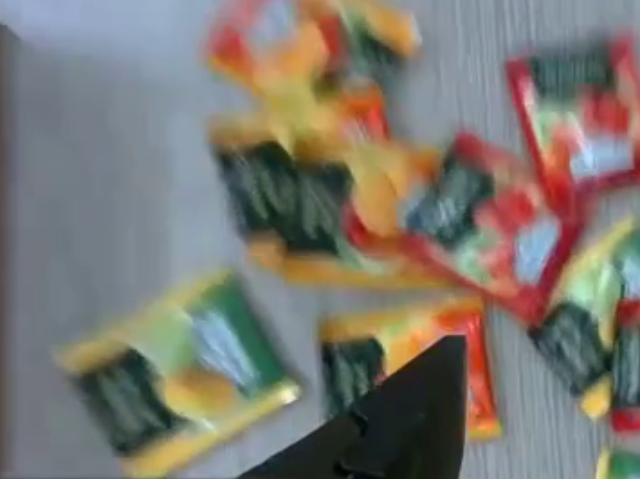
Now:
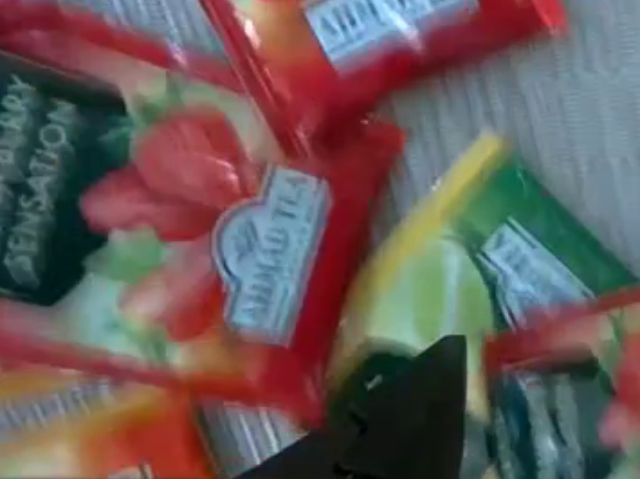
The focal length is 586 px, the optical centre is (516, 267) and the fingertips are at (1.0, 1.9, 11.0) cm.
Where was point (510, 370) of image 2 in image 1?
[627, 325]
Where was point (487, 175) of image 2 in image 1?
[628, 236]
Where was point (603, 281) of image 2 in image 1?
out of view
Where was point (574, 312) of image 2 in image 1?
out of view
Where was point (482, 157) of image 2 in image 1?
[627, 228]
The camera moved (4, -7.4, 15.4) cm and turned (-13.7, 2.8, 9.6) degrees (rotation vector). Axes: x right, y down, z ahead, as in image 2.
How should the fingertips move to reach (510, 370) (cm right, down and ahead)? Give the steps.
In image 1: (627, 325)
Lens distortion: small
Corrected for the turn = (627, 325) rotated by (13.7, -2.8, -9.6) degrees = (595, 168)
Shift in y = 168 − 370 = -202 px
Pixels from centre = 168 − 267 = -99 px
Depth = (focal length × move down − pixels from centre × move ahead) / shift = (586 × (-7.4) − (-99) × 15.4) / (-202) = (-4336.4 − (-1524.6)) / (-202) = -2811.8 / (-202) = 13.9 cm
Right of the camera = (x − centre x) × depth / focal length = (510 − 516) × 13.9 / 586 = -0.1 cm
Down from the camera = (y − centre y) × depth / focal length = (370 − 267) × 13.9 / 586 = 2.4 cm
Offset = (right, down, depth) − fingertips = (-0.1, 2.4, 13.9) − (1.0, 1.9, 11.0) = (-1.1, 0.5, 2.9) cm
Between the fingers? no
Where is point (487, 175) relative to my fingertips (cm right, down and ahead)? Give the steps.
In image 1: (628, 236)
Lens distortion: small
Corrected for the turn = (628, 236) rotated by (13.7, -2.8, -9.6) degrees = (584, 75)
Shift in y = 75 − 175 = -100 px
Pixels from centre = 75 − 267 = -192 px
Depth = (focal length × move down − pixels from centre × move ahead) / shift = (586 × (-7.4) − (-192) × 15.4) / (-100) = (-4336.4 − (-2956.8)) / (-100) = -1379.6 / (-100) = 13.8 cm
Right of the camera = (x − centre x) × depth / focal length = (487 − 516) × 13.8 / 586 = -0.7 cm
Down from the camera = (y − centre y) × depth / focal length = (175 − 267) × 13.8 / 586 = -2.2 cm
Offset = (right, down, depth) − fingertips = (-0.7, -2.2, 13.8) − (1.0, 1.9, 11.0) = (-1.7, -4.1, 2.8) cm
Between the fingers? no
